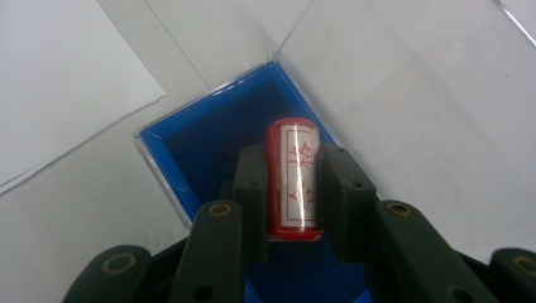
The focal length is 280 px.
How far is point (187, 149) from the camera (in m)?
0.136
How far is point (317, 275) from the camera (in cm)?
12.9
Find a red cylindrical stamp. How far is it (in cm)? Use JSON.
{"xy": [292, 139], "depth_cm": 9.5}
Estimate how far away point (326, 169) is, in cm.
8.9
